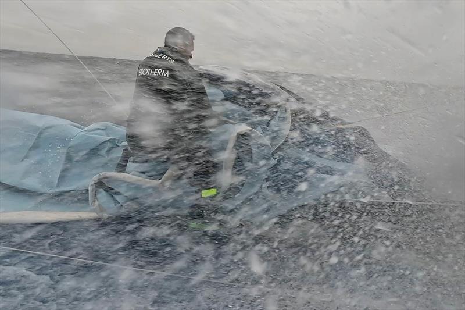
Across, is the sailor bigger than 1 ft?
Yes.
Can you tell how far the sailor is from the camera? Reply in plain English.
The sailor sits about 13.3 ft away.
